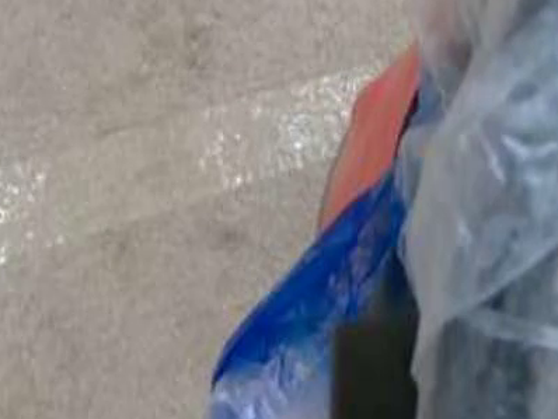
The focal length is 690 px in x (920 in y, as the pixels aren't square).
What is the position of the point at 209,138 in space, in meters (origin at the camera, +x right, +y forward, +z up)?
(-0.041, 0.437, 0.032)

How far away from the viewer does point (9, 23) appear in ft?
1.43

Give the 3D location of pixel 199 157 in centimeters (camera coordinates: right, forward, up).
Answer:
(-4.7, 43.5, 2.3)

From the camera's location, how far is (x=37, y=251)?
1.369 ft

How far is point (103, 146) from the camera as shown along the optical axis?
0.43m

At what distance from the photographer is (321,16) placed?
0.46 metres

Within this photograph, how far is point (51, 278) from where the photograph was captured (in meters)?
0.42

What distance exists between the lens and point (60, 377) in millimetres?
408

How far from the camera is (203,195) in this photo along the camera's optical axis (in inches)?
17.01

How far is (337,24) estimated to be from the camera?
1.500 feet

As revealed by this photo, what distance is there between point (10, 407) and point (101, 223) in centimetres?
9.4

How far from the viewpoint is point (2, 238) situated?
0.42 meters

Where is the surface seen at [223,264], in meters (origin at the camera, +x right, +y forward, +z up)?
(-0.033, 0.427, -0.026)
